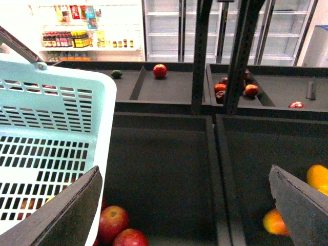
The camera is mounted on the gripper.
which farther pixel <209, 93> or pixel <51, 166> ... Pixel <209, 93>.
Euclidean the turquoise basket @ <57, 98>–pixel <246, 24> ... 0.636 meters.
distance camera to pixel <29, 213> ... 0.400 meters.
